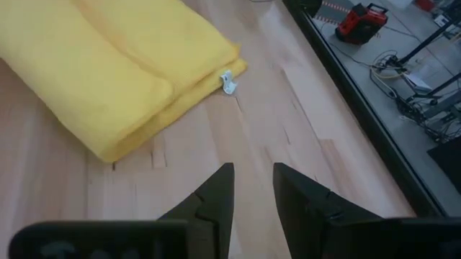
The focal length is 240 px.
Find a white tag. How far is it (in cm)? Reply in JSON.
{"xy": [229, 85], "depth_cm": 25.3}
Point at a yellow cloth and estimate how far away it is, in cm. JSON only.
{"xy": [153, 42], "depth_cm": 24.5}
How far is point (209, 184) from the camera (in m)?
0.080
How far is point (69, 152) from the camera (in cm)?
15.8
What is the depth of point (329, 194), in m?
0.073
